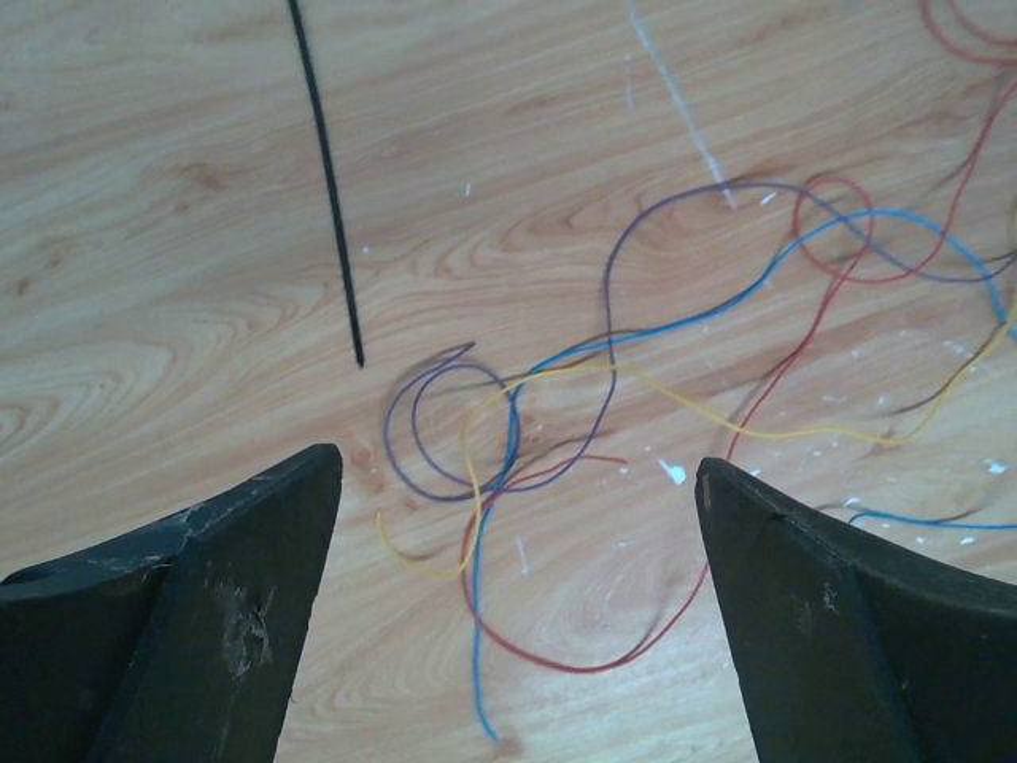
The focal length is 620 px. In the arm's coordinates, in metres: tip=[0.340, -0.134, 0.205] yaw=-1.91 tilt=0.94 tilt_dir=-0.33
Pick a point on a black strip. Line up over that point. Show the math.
Black strip: pixel (358, 337)
Spot straight below the gripper: (524, 444)
Offset right in the picture ≈ -0.091 m
Offset up in the picture ≈ 0.055 m
Picture right, in the arm's axes = (cos(yaw), sin(yaw)) = (cos(-1.91), sin(-1.91)) = (-0.333, -0.943)
Picture up, in the arm's axes = (-sin(yaw), cos(yaw)) = (0.943, -0.333)
Move = offset right × picture right + offset up × picture up = -0.091 × (-0.333, -0.943) + 0.055 × (0.943, -0.333) = (0.082, 0.067) m
New position = tip + move = (0.340, -0.134) + (0.082, 0.067) = (0.422, -0.067) m
Length of the move = √(0.082² + 0.067²) = 0.106 m
Lined up already (within 0.02 m)? 0.106 ≥ 0.02, so no
